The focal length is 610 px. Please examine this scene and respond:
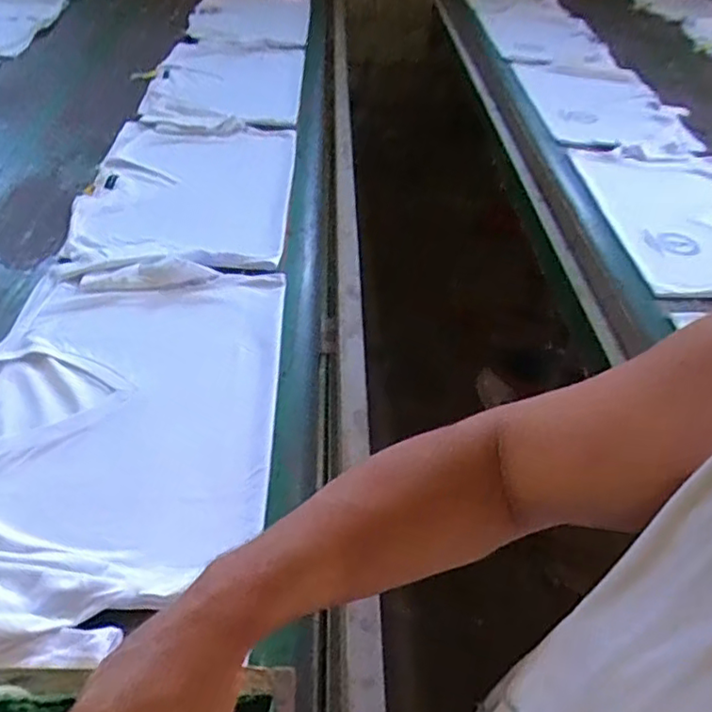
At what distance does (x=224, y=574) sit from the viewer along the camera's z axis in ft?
1.318

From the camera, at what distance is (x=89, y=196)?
41.92 inches

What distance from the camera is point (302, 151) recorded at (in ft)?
4.122

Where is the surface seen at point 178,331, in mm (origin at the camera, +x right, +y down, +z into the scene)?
(-239, -32, 821)

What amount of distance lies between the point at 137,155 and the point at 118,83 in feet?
1.398

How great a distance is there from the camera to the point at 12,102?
1342 millimetres

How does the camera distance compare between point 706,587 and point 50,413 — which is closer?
point 706,587

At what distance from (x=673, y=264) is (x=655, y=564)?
0.870 metres

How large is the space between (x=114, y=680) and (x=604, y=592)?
287 millimetres

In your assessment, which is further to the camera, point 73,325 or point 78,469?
point 73,325

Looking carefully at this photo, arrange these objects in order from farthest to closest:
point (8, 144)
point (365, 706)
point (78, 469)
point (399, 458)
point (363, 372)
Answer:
point (8, 144)
point (363, 372)
point (78, 469)
point (365, 706)
point (399, 458)

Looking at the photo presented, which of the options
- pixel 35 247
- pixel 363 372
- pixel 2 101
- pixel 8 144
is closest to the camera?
pixel 363 372

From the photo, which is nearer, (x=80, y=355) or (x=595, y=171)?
(x=80, y=355)

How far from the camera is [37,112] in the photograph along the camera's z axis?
1322mm

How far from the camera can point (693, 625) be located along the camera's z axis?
0.260 metres

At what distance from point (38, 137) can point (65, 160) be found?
0.128 m

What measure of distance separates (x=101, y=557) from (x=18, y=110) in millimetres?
1137

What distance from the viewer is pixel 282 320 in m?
0.860

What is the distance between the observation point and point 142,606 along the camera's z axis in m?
0.558

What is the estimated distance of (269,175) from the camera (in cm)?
118.6

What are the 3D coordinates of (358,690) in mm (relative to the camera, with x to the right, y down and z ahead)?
(2, 300, 547)

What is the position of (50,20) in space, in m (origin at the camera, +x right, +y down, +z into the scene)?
(-0.853, -0.937, 1.705)

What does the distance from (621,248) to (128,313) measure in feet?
2.665
